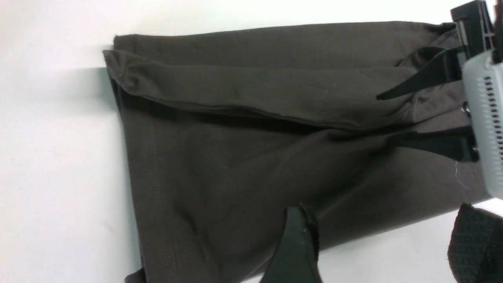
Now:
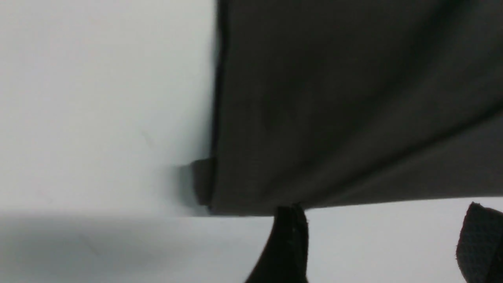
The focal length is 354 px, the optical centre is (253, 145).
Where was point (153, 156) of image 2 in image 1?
[116, 232]
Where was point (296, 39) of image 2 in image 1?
[203, 123]
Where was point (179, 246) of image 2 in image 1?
out of view
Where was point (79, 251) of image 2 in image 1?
out of view
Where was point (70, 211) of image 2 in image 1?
out of view
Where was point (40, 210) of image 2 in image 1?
out of view
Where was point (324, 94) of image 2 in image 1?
[234, 154]
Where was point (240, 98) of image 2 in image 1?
[172, 173]
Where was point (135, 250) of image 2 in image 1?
out of view
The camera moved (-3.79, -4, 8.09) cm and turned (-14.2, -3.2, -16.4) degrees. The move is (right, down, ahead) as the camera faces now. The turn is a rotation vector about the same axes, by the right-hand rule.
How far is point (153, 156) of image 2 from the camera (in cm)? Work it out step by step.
Match in image 1: (116, 232)
Lens distortion: small
With the camera's turn undone = (116, 232) rotated by (14.2, 3.2, 16.4) degrees = (134, 105)
Parallax in y = 105 - 156 = -51 px
Pixels from centre = 105 - 145 = -40 px
Depth = (focal length * move down - pixels from centre * move ahead) / parallax = (354 * (-4) - (-40) * 8.09) / (-51) = (-1416 - (-323.6)) / (-51) = -1092.4 / (-51) = 21.4 cm
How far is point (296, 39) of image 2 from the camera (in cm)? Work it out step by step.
Match in image 1: (203, 123)
Lens distortion: small
With the camera's turn undone = (203, 123) rotated by (14.2, 3.2, 16.4) degrees = (242, 22)
Parallax in x = 242 - 296 = -54 px
Pixels from centre = 242 - 253 = -11 px
Depth = (focal length * move right - pixels from centre * move ahead) / parallax = (354 * (-3.79) - (-11) * 8.09) / (-54) = (-1341.66 - (-88.99)) / (-54) = -1252.67 / (-54) = 23.2 cm
